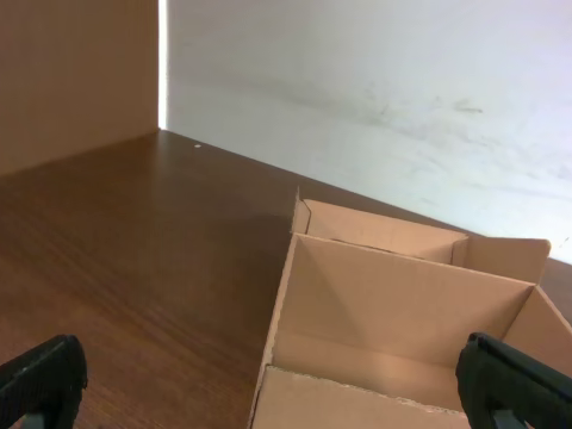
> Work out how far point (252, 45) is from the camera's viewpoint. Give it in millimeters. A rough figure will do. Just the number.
630
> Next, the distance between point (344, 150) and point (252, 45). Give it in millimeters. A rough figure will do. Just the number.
229
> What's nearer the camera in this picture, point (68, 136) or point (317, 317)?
point (317, 317)
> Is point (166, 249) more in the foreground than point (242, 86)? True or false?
true
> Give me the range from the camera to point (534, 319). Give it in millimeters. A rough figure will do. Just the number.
282
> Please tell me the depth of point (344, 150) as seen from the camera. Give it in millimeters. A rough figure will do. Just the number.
630
